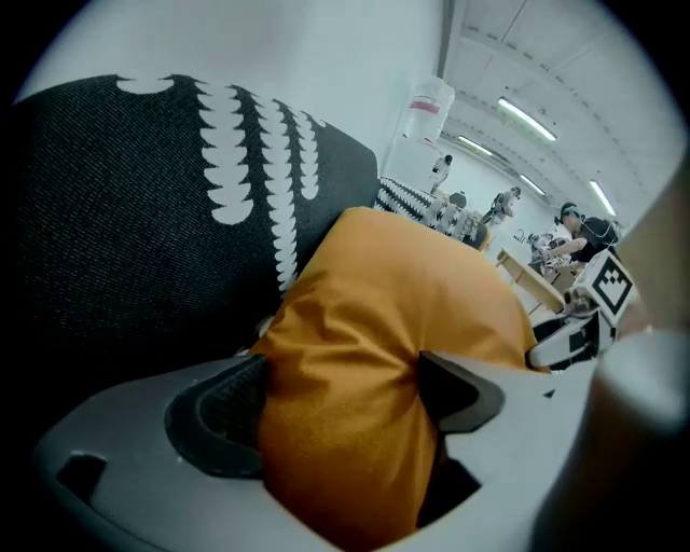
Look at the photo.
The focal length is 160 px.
Operator: Find the difference in distance from the camera, the spot at (x=395, y=138) versus the spot at (x=332, y=191). No need to be exact.
Robot: That's about 57 cm.
Operator: Going by depth from the camera, is the spot at (x=243, y=179) the nearer one relative to the spot at (x=235, y=277)? True or false?
Robot: True.
Operator: Let me know the depth of the spot at (x=457, y=187). No need to be exact.
Robot: Looks like 465 cm.
